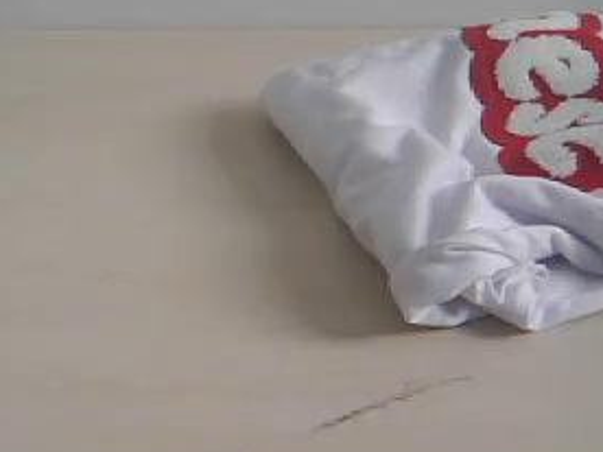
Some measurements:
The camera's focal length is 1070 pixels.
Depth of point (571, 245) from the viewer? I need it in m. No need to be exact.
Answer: 0.43 m
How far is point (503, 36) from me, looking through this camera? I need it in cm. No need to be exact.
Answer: 54 cm
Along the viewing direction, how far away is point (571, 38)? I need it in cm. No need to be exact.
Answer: 54 cm
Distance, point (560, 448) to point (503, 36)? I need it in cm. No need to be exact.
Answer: 24 cm
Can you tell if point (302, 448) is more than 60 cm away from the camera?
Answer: nope
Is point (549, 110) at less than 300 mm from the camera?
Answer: nope
